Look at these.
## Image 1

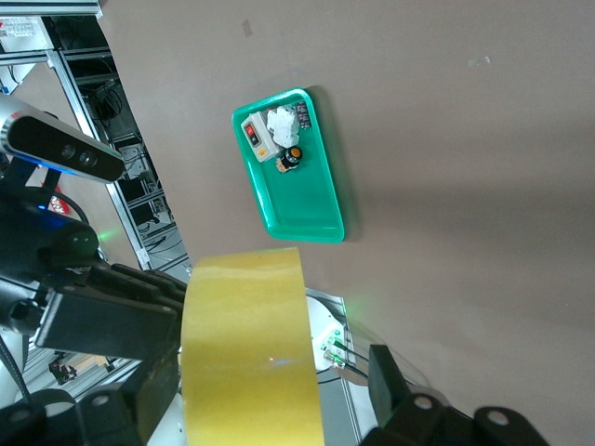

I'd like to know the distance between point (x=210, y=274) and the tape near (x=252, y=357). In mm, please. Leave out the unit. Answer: 43
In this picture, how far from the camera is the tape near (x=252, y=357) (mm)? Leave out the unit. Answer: 134
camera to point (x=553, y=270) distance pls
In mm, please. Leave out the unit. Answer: 541
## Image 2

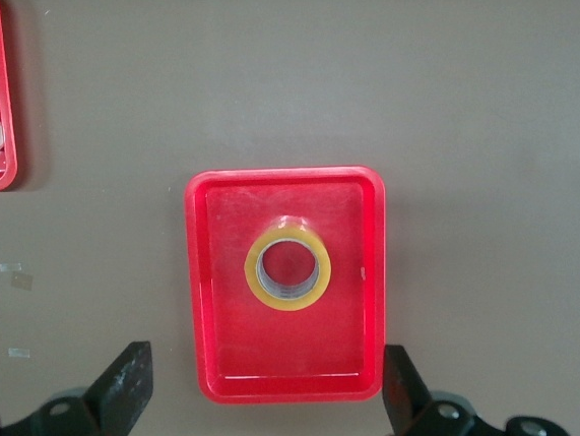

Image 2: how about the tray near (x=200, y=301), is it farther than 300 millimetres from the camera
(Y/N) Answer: Y
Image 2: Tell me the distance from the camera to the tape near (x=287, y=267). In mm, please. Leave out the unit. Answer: 568
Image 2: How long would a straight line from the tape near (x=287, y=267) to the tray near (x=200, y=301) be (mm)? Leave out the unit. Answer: 131
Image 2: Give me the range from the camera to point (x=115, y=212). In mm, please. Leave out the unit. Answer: 562
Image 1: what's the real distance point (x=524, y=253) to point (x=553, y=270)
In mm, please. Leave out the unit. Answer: 45
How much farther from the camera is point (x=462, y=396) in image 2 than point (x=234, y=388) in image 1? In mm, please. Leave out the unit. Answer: 461
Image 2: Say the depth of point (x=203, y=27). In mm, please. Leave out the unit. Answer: 521
